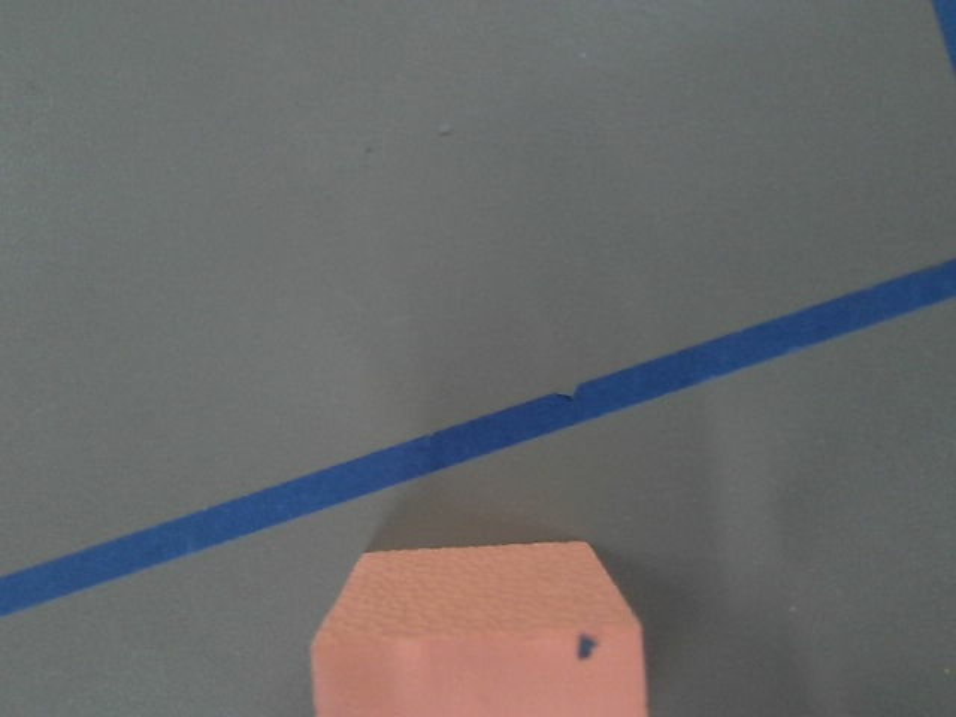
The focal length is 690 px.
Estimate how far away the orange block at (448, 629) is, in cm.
12.9
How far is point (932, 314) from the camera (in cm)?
18.7
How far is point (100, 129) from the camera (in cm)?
18.3
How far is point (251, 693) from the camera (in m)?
0.184
